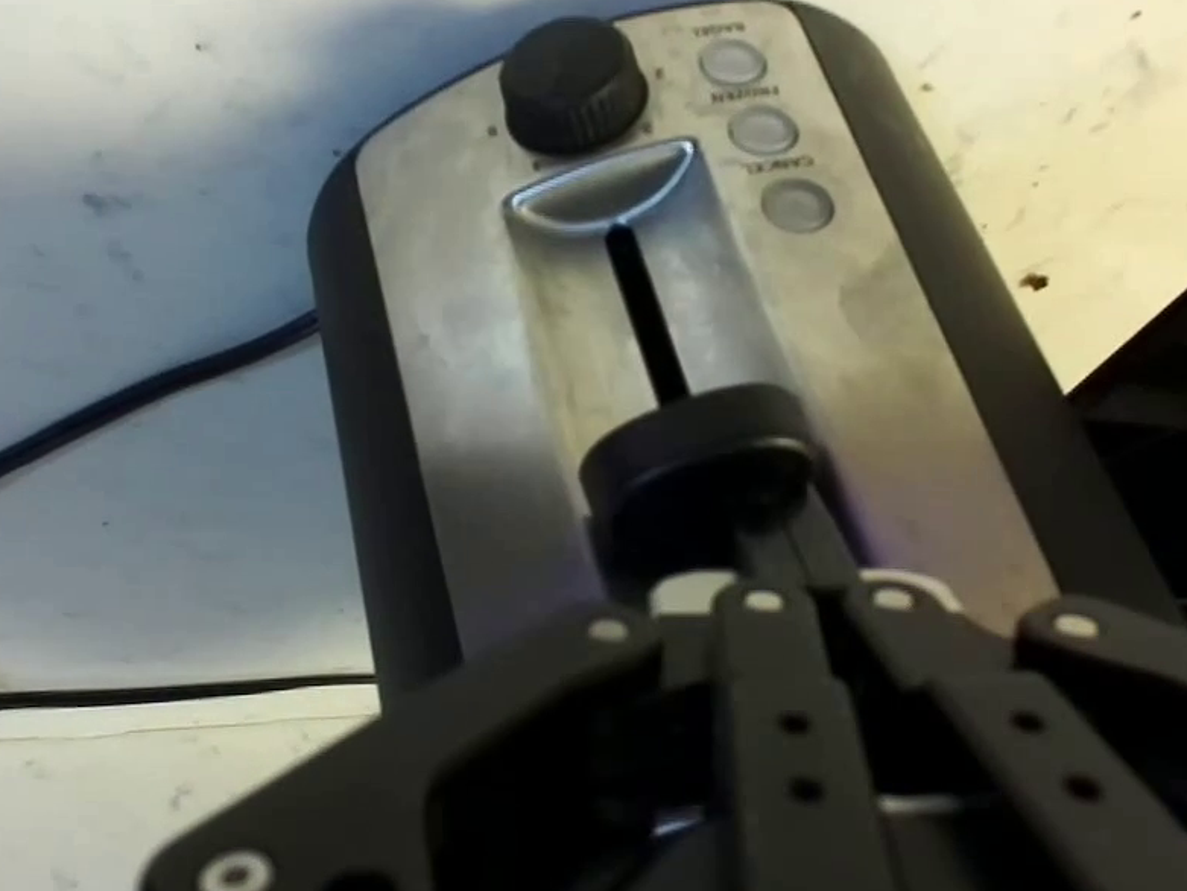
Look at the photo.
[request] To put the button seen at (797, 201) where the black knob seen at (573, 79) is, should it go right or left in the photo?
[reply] Left
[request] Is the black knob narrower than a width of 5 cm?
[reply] Yes
